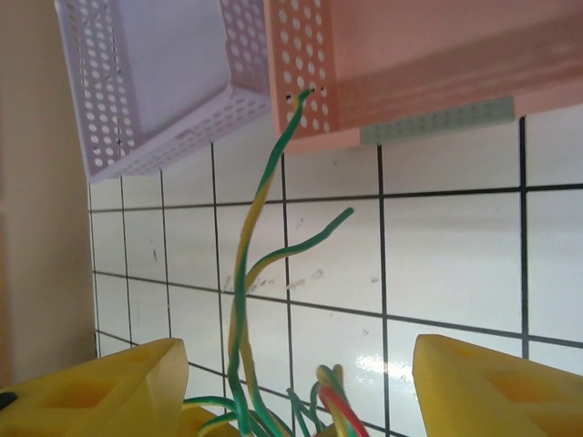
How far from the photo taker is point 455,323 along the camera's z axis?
26.8cm

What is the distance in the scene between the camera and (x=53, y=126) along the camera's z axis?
616 millimetres

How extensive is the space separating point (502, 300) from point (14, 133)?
0.708m

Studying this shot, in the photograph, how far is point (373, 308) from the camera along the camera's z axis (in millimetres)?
307

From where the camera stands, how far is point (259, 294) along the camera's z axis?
0.382 meters

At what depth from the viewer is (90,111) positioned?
17.20 inches

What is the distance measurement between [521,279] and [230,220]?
0.278m

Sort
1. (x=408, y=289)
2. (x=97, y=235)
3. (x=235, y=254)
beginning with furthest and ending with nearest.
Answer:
1. (x=97, y=235)
2. (x=235, y=254)
3. (x=408, y=289)

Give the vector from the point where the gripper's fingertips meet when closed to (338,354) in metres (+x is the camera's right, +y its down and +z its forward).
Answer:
(0.041, 0.087, 0.236)

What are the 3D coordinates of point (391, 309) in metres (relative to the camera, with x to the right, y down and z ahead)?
(0.083, 0.073, 0.297)

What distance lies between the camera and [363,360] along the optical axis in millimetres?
314

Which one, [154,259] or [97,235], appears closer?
[154,259]

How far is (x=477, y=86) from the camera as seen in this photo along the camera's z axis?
248 millimetres

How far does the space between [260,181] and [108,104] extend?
9.70 inches

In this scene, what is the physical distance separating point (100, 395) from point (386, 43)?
0.977ft

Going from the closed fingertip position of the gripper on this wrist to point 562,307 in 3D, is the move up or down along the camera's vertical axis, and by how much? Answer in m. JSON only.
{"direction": "down", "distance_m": 0.020}

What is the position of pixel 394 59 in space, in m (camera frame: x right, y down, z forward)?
(0.081, -0.127, 0.280)

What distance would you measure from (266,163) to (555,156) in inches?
9.39

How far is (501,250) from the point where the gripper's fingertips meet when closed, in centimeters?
21.2

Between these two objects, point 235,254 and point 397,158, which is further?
point 235,254

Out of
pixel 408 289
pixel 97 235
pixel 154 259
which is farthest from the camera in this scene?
pixel 97 235

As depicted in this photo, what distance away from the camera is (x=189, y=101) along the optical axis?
1.391 feet

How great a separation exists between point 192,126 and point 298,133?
10.7 cm

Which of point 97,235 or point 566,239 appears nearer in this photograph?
point 566,239

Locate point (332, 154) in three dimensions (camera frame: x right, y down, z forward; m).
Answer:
(0.036, -0.061, 0.321)

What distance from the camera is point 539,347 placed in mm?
238

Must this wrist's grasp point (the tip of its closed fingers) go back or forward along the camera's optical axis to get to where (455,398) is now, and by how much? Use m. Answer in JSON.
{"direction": "back", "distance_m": 0.023}
